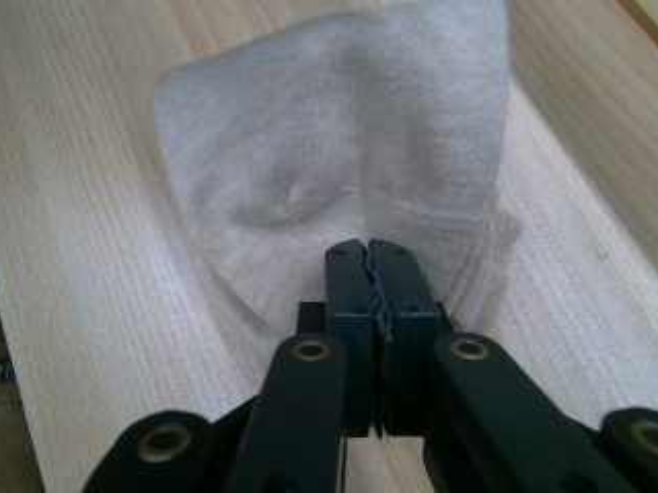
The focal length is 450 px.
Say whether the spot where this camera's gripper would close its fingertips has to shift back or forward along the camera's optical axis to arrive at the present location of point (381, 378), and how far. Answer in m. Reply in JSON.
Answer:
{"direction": "back", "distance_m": 0.042}

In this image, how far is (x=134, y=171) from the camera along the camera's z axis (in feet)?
0.451

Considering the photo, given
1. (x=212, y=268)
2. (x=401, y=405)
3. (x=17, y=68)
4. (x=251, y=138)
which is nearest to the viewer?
(x=401, y=405)

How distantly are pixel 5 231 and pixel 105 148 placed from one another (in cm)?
3.9

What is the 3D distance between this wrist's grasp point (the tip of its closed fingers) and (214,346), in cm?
4.5

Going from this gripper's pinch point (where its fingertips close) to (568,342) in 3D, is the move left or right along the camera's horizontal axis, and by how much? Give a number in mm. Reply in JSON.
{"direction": "right", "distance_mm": 54}

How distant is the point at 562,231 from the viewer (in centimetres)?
12.4

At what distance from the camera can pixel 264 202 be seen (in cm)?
10.6

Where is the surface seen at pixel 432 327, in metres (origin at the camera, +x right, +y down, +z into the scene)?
(0.015, 0.012, 0.066)

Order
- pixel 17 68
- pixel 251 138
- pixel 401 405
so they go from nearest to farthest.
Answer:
pixel 401 405
pixel 251 138
pixel 17 68

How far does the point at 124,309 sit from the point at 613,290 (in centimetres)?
13.4

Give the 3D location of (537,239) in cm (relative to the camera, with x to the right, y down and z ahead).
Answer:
(5.8, -0.2, 12.4)

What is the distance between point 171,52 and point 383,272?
117 millimetres

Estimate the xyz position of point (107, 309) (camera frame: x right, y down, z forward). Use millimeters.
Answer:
(-63, 18, 126)

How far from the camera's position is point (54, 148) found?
5.57 inches

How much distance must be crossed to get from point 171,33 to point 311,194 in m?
0.091

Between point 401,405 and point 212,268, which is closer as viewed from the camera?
point 401,405

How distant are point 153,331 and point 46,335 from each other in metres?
0.031

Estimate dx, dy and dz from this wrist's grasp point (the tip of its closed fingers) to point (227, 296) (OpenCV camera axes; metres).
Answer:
(-0.036, 0.007, 0.011)

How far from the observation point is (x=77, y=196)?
0.136m

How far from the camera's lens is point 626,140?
0.130m

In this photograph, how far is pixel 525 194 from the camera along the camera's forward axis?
0.128 meters

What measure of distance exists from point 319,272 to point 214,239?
0.088 ft

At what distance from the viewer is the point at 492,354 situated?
6.1 centimetres

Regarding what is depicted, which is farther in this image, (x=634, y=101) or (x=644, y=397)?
(x=634, y=101)

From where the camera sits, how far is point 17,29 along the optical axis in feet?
0.511

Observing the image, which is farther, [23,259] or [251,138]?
[23,259]
